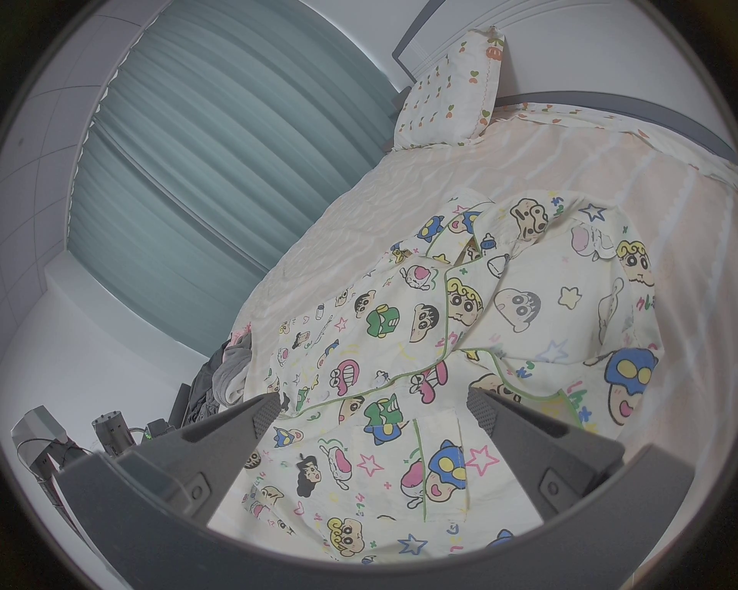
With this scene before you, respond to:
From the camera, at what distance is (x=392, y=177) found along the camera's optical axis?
64.7cm

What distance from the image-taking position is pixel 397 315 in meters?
0.26

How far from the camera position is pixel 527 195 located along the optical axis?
0.532 ft

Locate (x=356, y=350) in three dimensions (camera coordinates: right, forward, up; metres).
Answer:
(-0.016, 0.269, -0.074)

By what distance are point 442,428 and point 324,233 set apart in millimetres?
827

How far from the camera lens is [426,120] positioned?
21.25 inches

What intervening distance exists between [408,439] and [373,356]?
0.11 meters

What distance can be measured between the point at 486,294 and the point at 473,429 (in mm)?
122

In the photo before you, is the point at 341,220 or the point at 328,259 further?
the point at 341,220

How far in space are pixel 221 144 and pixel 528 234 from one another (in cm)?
173.6

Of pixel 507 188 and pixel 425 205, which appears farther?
pixel 425 205

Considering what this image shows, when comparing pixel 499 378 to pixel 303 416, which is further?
pixel 303 416

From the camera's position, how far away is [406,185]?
514 mm

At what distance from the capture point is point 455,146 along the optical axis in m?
0.45

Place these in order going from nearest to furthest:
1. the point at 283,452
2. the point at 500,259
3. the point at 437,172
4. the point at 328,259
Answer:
the point at 500,259 < the point at 283,452 < the point at 437,172 < the point at 328,259

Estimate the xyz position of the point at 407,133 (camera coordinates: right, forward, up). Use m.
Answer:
(0.171, 0.704, 0.703)

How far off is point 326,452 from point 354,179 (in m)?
1.51

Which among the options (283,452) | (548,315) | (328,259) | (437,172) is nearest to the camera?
(548,315)

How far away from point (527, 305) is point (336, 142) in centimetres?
148.4

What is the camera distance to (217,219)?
1.26 meters

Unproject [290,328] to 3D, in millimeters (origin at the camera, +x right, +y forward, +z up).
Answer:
(-190, 466, -79)

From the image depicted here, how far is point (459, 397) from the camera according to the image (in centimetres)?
15.1

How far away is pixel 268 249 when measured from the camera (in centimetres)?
149.7
